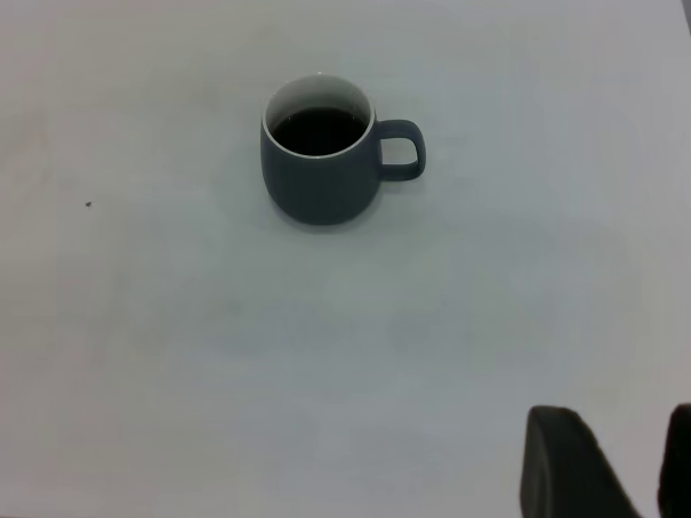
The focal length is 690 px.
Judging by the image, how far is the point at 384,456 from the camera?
47.7 cm

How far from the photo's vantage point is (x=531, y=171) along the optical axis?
1.989ft

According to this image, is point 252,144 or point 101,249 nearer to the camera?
point 101,249

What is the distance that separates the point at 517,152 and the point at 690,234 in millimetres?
156

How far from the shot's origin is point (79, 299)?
53.1 cm

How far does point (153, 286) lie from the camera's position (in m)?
0.538

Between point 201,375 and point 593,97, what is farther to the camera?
point 593,97

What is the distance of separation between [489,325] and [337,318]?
0.380 ft

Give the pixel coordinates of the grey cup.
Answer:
(321, 155)

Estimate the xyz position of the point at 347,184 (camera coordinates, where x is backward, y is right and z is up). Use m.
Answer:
(-0.518, 0.002, 0.056)

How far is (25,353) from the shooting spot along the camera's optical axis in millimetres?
508

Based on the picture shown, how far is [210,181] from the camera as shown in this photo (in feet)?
1.938

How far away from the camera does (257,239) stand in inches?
22.16

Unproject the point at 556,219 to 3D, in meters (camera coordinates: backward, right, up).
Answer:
(-0.582, 0.176, 0.033)

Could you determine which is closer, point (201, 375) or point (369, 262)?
point (201, 375)

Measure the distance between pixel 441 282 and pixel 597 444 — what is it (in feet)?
0.528

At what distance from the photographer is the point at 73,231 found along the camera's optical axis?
561mm

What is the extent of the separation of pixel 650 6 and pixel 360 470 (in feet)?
1.841
